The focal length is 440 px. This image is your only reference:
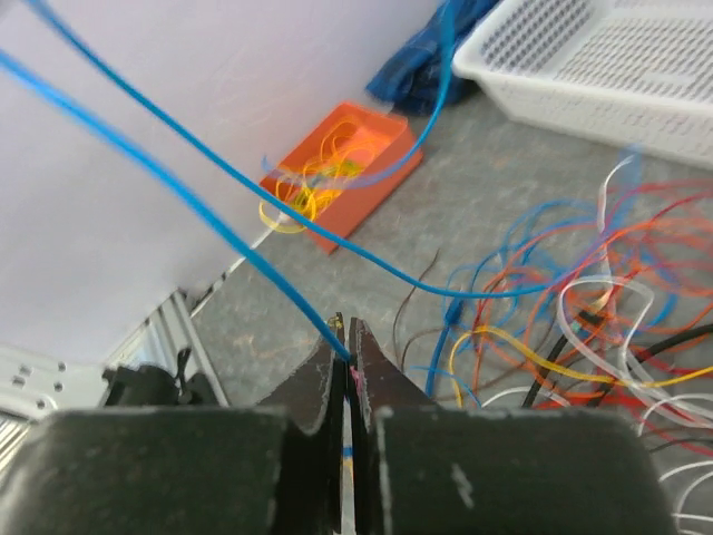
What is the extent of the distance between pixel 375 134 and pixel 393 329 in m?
0.346

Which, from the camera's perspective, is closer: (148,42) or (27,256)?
(148,42)

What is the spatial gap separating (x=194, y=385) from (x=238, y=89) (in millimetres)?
436

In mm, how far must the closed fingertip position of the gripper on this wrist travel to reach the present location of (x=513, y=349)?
286

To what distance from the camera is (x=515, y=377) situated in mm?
375

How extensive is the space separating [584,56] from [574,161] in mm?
176

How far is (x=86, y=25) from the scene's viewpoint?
0.536m

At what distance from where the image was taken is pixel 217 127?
2.192ft

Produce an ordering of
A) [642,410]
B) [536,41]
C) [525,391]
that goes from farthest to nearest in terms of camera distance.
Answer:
[536,41] → [525,391] → [642,410]

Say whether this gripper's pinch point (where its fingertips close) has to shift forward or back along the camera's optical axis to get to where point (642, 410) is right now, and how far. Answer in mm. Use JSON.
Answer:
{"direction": "forward", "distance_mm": 161}

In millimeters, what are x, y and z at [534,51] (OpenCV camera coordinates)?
(226, -273, 543)

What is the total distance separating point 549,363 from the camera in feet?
1.184

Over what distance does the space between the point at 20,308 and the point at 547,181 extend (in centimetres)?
74.6

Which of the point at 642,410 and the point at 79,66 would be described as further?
the point at 79,66

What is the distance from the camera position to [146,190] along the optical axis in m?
0.659

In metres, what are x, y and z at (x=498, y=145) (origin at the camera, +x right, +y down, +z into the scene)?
(0.180, -0.154, 0.542)

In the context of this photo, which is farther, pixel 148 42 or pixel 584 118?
pixel 148 42

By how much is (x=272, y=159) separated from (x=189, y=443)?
743 millimetres

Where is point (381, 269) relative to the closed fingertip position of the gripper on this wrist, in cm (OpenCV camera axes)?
(3.5, -2.0, 38.1)

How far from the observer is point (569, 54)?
55.6 centimetres

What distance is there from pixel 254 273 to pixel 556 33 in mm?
523

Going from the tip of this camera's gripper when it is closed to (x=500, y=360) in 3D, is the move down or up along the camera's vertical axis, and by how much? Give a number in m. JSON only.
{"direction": "down", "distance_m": 0.062}

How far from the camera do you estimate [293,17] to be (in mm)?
651

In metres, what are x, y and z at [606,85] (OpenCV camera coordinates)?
(0.291, -0.212, 0.498)

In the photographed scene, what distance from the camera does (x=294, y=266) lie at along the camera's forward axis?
62.1cm

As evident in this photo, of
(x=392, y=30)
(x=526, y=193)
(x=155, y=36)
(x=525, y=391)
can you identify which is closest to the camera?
(x=525, y=391)

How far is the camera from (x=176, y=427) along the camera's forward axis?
33 millimetres
